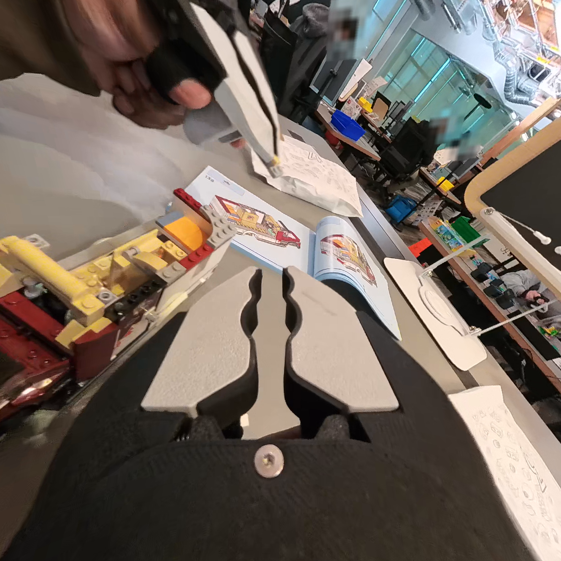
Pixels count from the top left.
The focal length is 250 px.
Of pixel column 365, row 351 and pixel column 273, row 191, the one sitting further away is pixel column 273, row 191.
From where the picture was taken, pixel column 528, row 197 is about 43.1 cm away.
Between pixel column 525, row 534 and pixel column 273, row 191, the distance is 47.8 cm.
